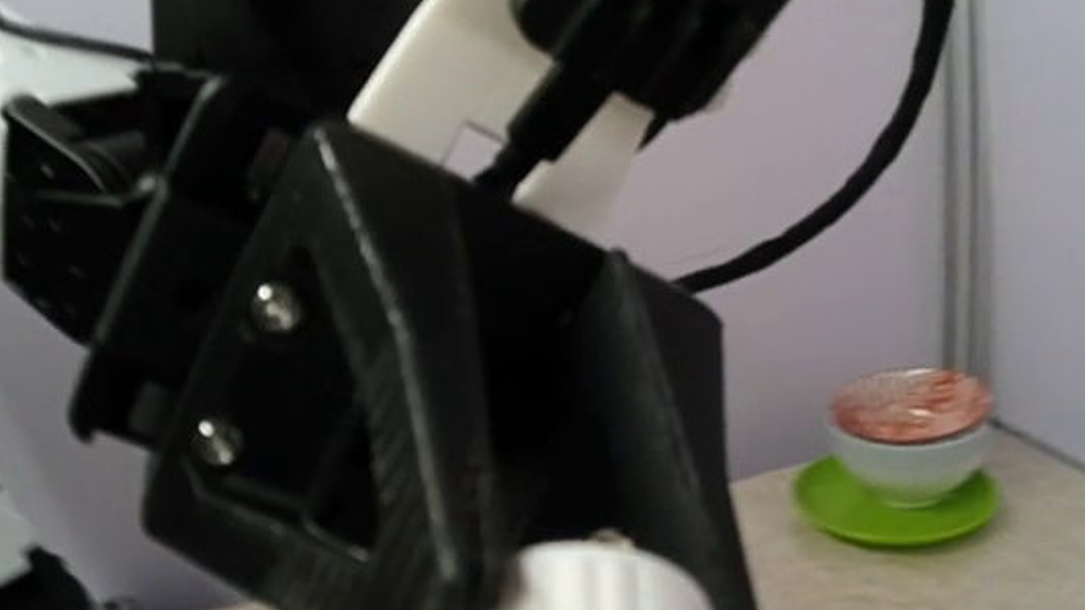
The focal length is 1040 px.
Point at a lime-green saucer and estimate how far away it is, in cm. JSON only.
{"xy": [842, 508], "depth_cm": 75.0}
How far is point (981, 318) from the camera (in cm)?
91.3
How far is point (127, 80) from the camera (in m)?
0.305
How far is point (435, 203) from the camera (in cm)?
13.9
